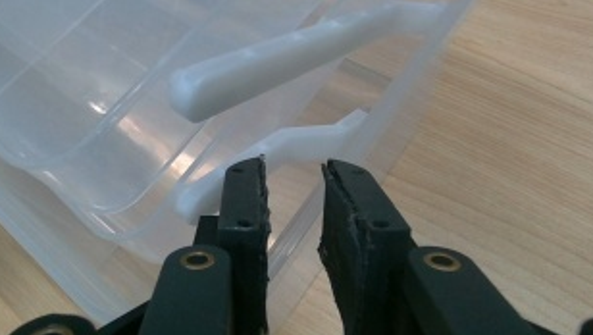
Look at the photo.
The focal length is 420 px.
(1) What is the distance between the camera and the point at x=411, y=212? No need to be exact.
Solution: Around 21 centimetres
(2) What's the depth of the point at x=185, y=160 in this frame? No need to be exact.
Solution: Around 23 centimetres
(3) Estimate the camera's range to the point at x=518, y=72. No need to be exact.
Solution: Around 25 centimetres
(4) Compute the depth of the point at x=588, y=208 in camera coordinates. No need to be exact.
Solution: Around 21 centimetres
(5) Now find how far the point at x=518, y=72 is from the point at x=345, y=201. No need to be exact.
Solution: Around 21 centimetres
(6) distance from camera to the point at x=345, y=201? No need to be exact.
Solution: Around 9 centimetres
